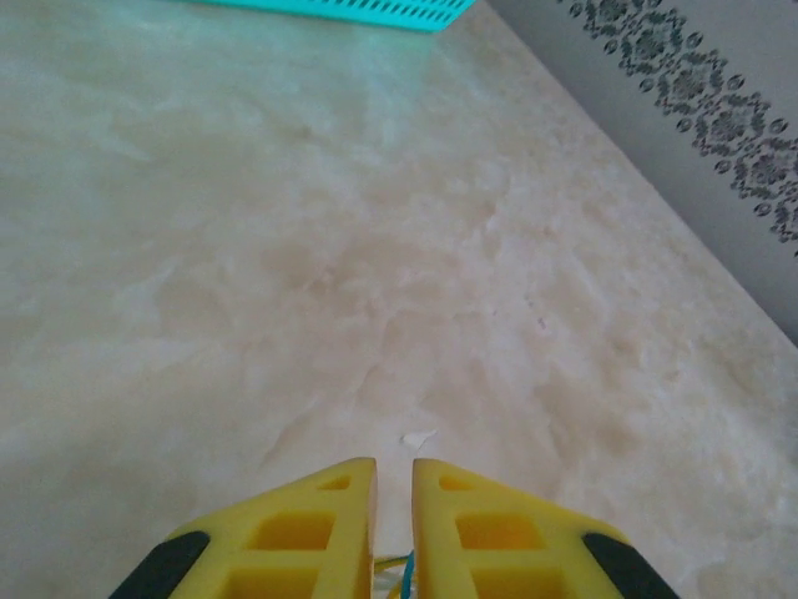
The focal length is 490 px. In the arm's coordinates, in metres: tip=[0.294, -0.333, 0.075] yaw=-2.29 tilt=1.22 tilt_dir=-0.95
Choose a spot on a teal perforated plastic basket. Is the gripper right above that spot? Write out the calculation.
Teal perforated plastic basket: at (439, 19)
Going straight down, the gripper lands at: (276, 548)
Error right in the image ≈ 0.054 m
Error up in the image ≈ 0.372 m
Image right, in the arm's axes = (cos(yaw), sin(yaw)) = (cos(-2.29), sin(-2.29)) = (-0.659, -0.752)
Image up, in the arm's axes = (-sin(yaw), cos(yaw)) = (0.752, -0.659)
Move = error right · image right + error up · image up = 0.054 · (-0.659, -0.752) + 0.372 · (0.752, -0.659) = (0.244, -0.286) m
Target = tip + move = (0.294, -0.333) + (0.244, -0.286) = (0.538, -0.619) m
Distance to move = √(0.244² + (-0.286)²) = 0.376 m
Lined up (within 0.02 m)? 0.376 ≥ 0.02, so no
